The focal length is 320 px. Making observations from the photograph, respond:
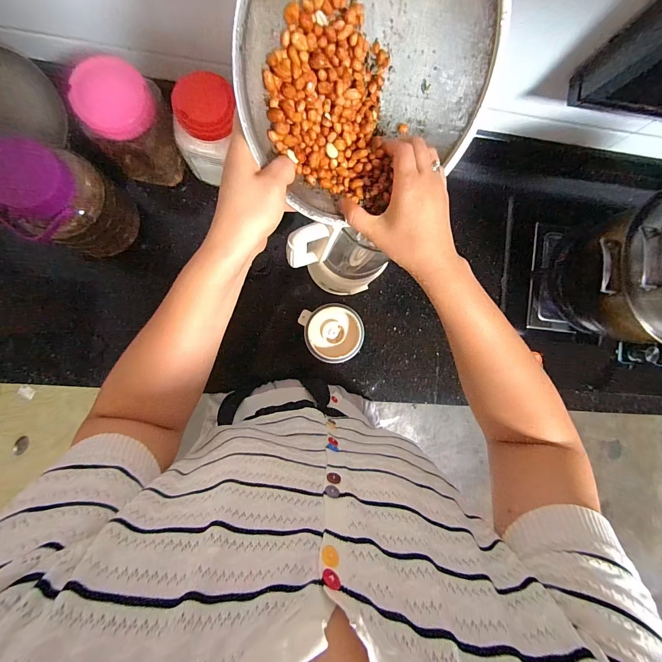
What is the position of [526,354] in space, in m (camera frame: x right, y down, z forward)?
(0.200, 0.024, 0.330)

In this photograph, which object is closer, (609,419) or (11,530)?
(11,530)

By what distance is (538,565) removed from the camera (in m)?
0.232

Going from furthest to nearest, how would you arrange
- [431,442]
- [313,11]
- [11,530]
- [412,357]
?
1. [431,442]
2. [412,357]
3. [313,11]
4. [11,530]

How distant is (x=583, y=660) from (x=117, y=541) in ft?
0.893

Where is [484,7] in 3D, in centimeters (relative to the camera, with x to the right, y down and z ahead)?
(13.3, -27.9, 27.8)

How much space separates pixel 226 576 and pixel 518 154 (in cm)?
90.9

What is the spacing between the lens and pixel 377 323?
69.3cm

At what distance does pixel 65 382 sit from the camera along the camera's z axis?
2.172ft

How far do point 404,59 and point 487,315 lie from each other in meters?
0.269

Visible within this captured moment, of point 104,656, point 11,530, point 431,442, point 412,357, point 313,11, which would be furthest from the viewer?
point 431,442

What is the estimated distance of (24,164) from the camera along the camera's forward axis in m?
0.425

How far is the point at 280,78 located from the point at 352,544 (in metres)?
0.374

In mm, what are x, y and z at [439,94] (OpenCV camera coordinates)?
(113, -248, 338)

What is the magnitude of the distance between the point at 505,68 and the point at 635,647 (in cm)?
98.4

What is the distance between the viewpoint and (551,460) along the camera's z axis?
0.978 ft

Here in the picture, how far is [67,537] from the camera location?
187mm

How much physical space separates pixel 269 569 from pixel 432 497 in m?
0.158

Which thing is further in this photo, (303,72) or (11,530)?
(303,72)

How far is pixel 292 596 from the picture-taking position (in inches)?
7.33

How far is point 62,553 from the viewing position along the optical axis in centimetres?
17.7

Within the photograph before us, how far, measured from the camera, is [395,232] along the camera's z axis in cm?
31.7

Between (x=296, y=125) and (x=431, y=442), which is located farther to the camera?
(x=431, y=442)
